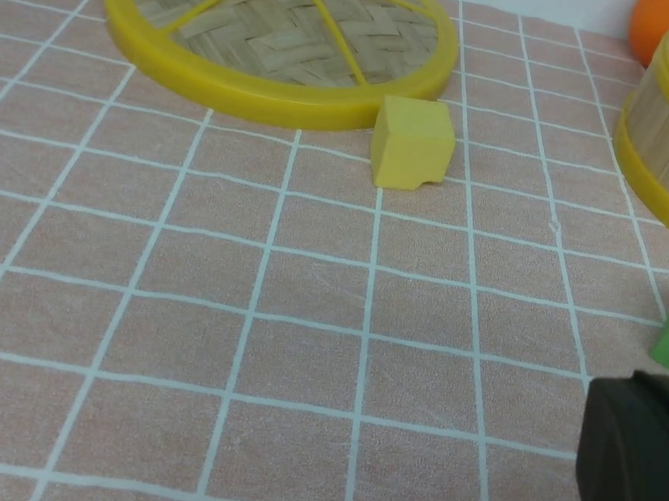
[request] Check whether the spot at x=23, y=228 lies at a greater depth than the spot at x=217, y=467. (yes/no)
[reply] yes
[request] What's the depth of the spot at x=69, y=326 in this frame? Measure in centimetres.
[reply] 26
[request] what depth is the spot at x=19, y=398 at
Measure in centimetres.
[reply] 24
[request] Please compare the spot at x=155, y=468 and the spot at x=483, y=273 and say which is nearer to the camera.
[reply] spot at x=155, y=468
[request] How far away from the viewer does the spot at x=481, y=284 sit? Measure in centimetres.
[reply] 32
